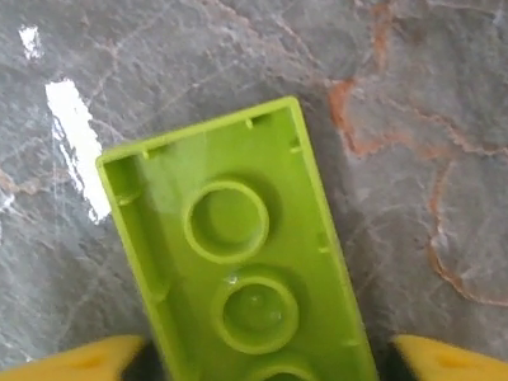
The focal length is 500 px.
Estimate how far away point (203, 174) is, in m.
0.081
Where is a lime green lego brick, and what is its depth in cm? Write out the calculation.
Position in the image: (220, 210)
Opposite edges: (155, 336), (348, 279)
Apparent size = sqrt((348 - 155)^2 + (336 - 279)^2) = 201 px
True size ≈ 3.4 cm
Distance = focal length * true size / apparent size = 500 * 3.4 / 201 = 8.5 cm
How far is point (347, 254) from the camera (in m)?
0.091
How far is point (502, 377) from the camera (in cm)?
7.3
